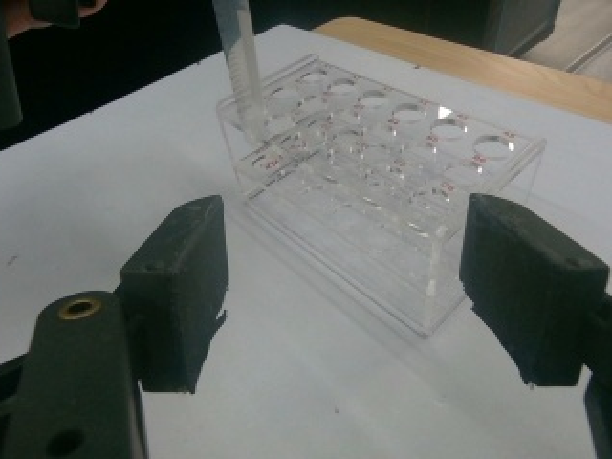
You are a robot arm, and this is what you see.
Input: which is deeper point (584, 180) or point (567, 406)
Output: point (584, 180)
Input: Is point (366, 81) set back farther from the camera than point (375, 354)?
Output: yes
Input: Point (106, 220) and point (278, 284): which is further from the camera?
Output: point (106, 220)
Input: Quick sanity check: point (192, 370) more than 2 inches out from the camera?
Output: yes
